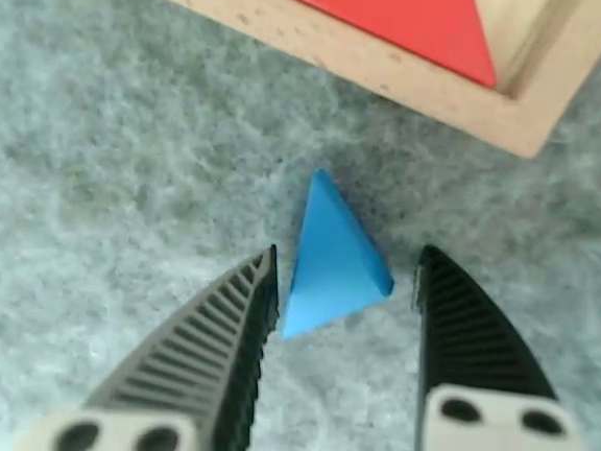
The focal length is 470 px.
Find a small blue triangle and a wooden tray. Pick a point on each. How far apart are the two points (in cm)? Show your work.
Small blue triangle: at (342, 278), depth ≈ 11.1 cm
Wooden tray: at (553, 6), depth ≈ 9.4 cm
Difference across the image ≈ 7.0 cm
Depth difference = 11.1 − 9.4 = 1.7 cm
Total distance = √(difference across the image² + depth difference²) = √(7.0² + 1.7²) = 7.2 cm
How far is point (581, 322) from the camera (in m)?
0.12
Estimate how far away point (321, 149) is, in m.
0.11
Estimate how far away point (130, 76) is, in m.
0.11
